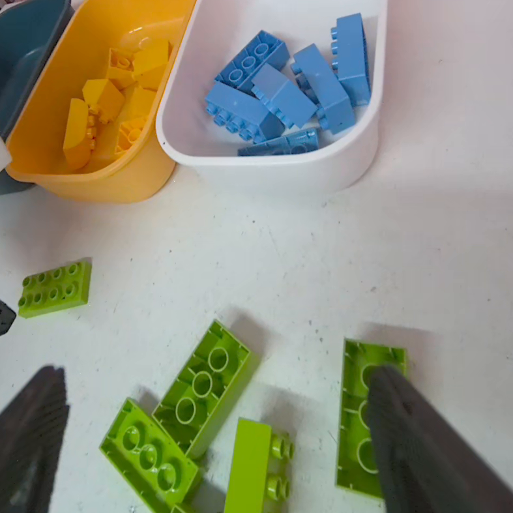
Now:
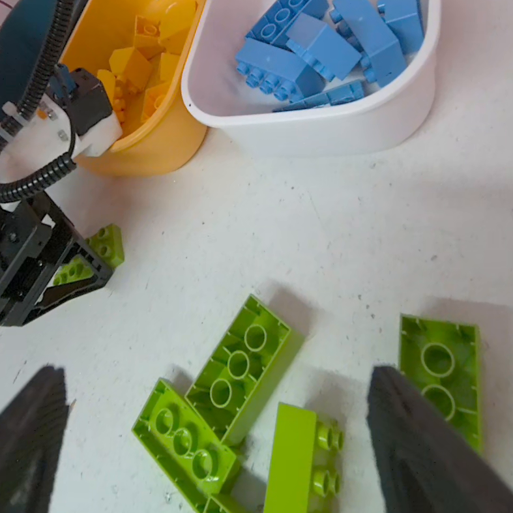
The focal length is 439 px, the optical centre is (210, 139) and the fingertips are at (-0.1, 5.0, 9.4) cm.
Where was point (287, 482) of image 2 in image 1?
[245, 488]
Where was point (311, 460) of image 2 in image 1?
[266, 468]
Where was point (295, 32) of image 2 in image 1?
[260, 81]
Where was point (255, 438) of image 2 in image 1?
[215, 451]
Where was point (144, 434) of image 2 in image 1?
[111, 451]
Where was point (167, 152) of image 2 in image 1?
[139, 183]
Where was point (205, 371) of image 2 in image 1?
[171, 390]
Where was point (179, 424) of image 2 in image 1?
[145, 441]
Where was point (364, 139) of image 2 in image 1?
[317, 183]
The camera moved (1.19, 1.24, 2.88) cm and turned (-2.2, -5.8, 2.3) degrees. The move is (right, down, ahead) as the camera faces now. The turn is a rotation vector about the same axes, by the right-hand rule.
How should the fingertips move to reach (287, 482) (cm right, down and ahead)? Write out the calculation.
Match in image 1: (245, 488)
Lens distortion: small, but non-square pixels can throw off triangulation
Depth ≈ 18.8 cm
Right of the camera ≈ 3.3 cm
Down from the camera ≈ 13.8 cm
From the fingertips = (right, down, depth) - fingertips = (3.3, 13.8, 18.8) - (-0.1, 5.0, 9.4) = (3.4, 8.8, 9.4) cm
Between the fingers? no
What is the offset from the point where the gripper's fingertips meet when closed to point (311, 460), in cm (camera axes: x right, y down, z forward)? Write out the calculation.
Match in image 1: (266, 468)
Lens distortion: small, but non-square pixels can throw off triangulation
Depth ≈ 18.8 cm
Right of the camera ≈ 4.4 cm
Down from the camera ≈ 12.9 cm
From the fingertips = (right, down, depth) - fingertips = (4.4, 12.9, 18.8) - (-0.1, 5.0, 9.4) = (4.5, 7.9, 9.4) cm
Between the fingers? no
